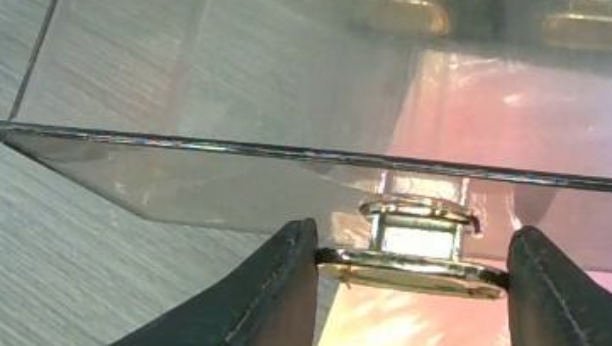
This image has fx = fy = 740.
what is distance between pixel x=114, y=312 and pixel x=597, y=124
Answer in cm. My estimate is 23.5 centimeters.
what is distance between pixel x=463, y=304 and pixel x=539, y=83
Answer in cm. My estimate is 10.5 centimeters.
what is distance between pixel x=514, y=338 and pixel x=260, y=323
Answer in cm. My estimate is 5.9 centimeters.
Tell me the distance from the camera to pixel x=260, y=323. Answer in cm. Somewhere near 9.9 centimeters.
Pixel x=539, y=83 — depth, in cm? Roughly 31.8 centimeters from the viewpoint.
